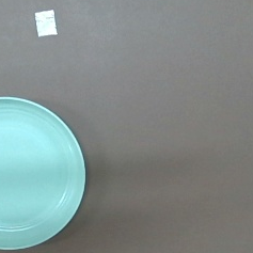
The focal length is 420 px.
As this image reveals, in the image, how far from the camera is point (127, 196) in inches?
21.87

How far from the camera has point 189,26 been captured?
0.543 meters

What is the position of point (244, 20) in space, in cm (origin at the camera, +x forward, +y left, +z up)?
(55.2, -14.7, 13.2)

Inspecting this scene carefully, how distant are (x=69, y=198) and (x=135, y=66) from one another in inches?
7.44

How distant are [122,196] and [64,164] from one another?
89 mm

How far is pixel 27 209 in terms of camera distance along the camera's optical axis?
533 mm

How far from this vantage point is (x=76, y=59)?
1.733 ft

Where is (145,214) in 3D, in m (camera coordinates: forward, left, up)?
(0.561, -0.025, -0.119)

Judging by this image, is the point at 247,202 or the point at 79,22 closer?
the point at 79,22

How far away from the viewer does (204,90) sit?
0.555 meters

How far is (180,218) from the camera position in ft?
1.864

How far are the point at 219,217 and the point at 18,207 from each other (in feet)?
0.893

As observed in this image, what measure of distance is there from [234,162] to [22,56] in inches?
12.27

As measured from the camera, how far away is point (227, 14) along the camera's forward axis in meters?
0.548

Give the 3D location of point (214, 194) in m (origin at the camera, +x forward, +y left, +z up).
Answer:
(0.572, -0.118, -0.093)

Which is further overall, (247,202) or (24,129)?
(247,202)

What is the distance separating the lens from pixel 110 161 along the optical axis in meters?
0.548

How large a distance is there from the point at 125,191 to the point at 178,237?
0.099m

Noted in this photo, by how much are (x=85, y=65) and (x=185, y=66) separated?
127mm

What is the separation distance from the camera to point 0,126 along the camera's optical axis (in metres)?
0.520
